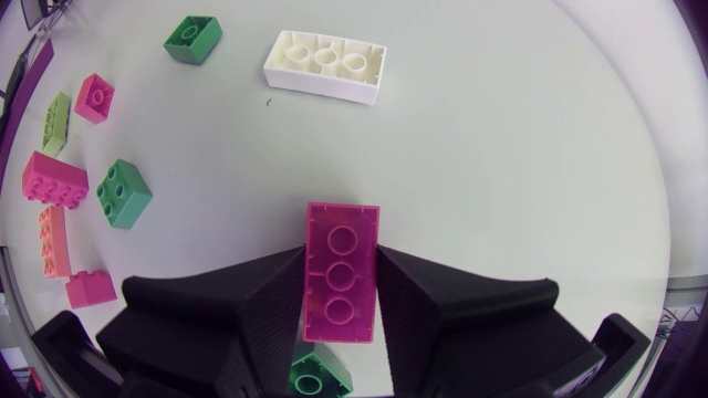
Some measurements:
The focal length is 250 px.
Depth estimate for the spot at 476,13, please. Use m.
0.172 meters.

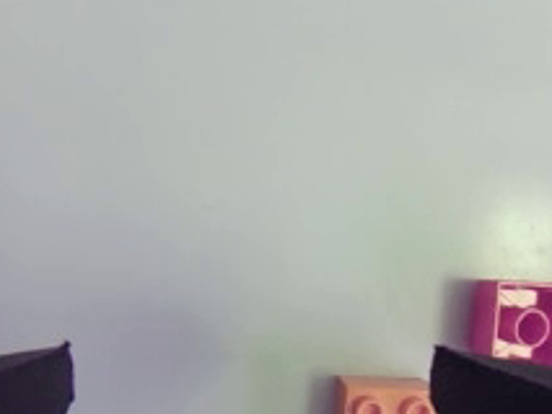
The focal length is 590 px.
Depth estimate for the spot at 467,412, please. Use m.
0.097 meters.

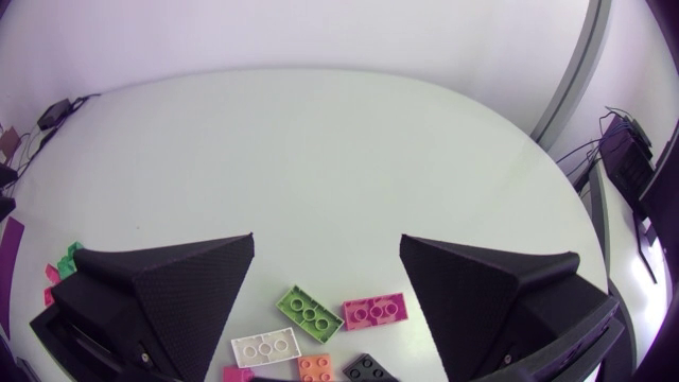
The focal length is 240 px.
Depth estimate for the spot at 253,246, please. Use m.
0.107 meters.

